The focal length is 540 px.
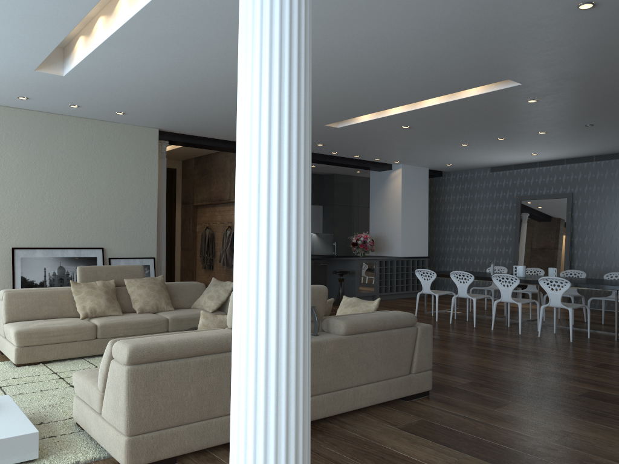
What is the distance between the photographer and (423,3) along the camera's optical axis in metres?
3.88

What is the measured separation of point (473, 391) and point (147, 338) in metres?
2.86

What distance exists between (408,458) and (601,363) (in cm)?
359

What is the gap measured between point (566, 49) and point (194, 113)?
4.65 meters

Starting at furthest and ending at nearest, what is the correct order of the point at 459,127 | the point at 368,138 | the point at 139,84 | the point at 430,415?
the point at 368,138, the point at 459,127, the point at 139,84, the point at 430,415

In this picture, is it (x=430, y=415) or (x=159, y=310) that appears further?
(x=159, y=310)

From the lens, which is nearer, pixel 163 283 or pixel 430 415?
pixel 430 415

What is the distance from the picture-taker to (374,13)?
4.06m

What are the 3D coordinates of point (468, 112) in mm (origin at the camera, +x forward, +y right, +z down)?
(7090, 2099, -1587)

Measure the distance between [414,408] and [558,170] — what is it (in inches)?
337

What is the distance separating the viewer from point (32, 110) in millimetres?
7246

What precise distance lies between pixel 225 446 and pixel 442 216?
35.4 feet

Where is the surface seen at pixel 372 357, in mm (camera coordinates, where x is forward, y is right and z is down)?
(3986, 465, 937)

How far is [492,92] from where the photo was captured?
242 inches

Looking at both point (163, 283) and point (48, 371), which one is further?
point (163, 283)

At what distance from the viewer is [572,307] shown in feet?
23.1

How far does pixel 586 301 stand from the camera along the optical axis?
10514 millimetres

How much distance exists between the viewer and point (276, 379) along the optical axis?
1.11m

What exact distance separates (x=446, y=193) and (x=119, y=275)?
8.89m

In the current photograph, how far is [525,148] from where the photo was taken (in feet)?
32.2

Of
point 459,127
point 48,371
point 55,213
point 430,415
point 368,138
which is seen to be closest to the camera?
point 430,415

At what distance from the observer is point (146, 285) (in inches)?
254

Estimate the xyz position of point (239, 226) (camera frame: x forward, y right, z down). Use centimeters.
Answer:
(115, -15, -1)
